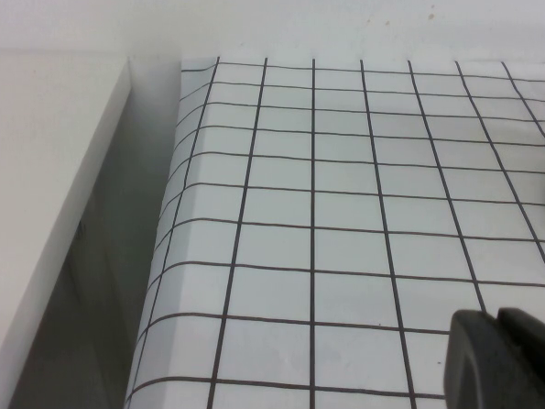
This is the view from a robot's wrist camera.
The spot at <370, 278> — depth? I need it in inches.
approximately 12.5 inches
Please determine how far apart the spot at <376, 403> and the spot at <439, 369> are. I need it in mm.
approximately 39 millimeters
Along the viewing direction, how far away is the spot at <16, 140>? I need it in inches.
approximately 16.0 inches
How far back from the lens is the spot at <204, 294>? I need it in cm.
approximately 30.4 centimeters
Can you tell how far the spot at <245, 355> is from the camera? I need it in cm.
approximately 27.6 centimeters
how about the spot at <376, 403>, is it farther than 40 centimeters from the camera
nope
